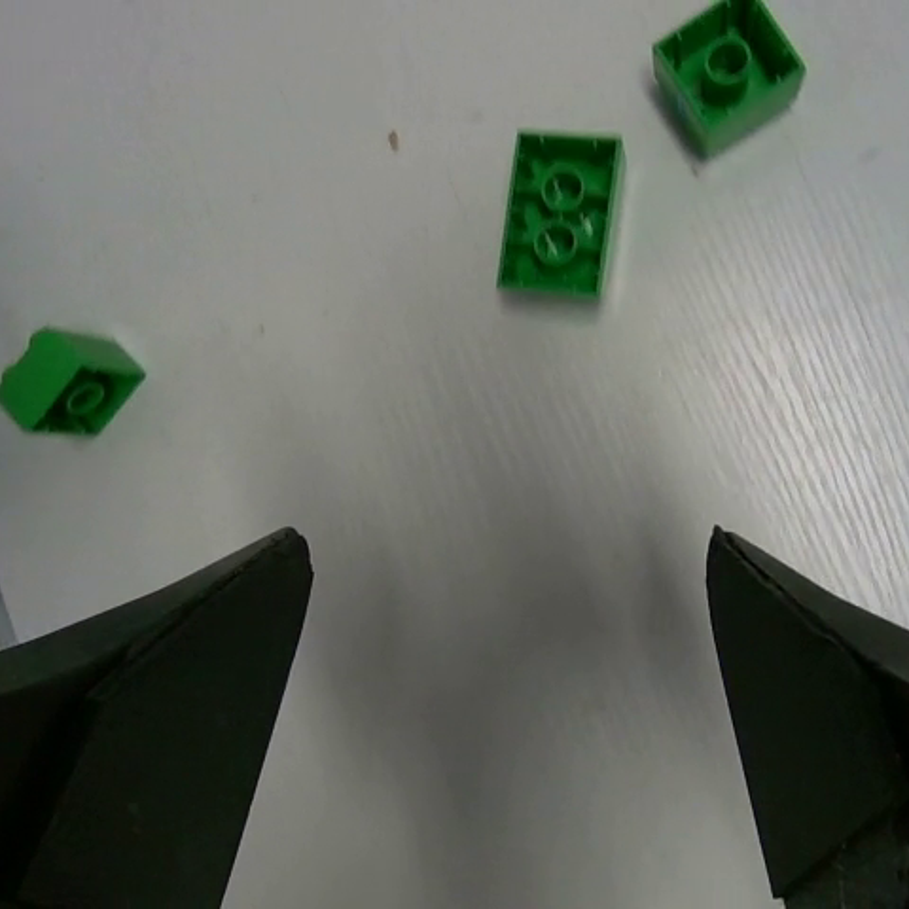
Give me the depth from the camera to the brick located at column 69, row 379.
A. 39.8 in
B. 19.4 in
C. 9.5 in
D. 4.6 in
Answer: C
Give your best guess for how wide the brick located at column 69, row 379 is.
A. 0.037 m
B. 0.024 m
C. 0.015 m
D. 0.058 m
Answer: A
